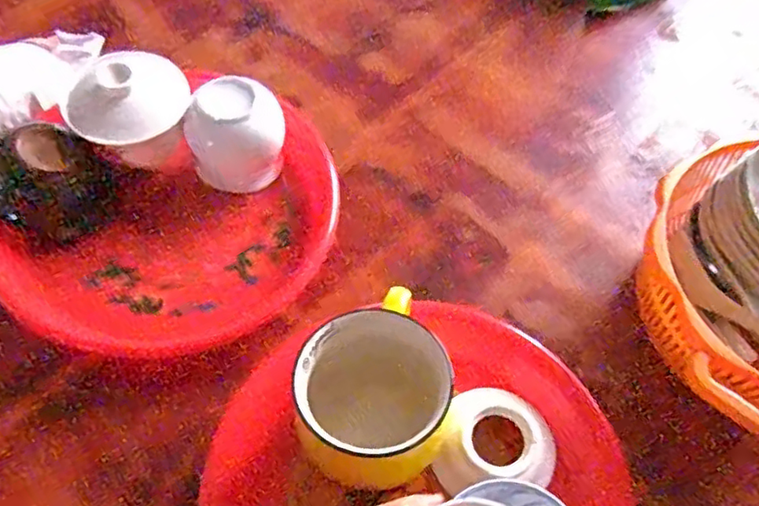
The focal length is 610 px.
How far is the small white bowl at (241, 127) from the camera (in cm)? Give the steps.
Endpoints: (234, 75), (234, 194)
Actual size ≈ 9.2 cm
Apparent size = 194 − 75 = 119 px
Depth = focal length × actual size / apparent size = 610 × 9.2 / 119 = 47.2 cm
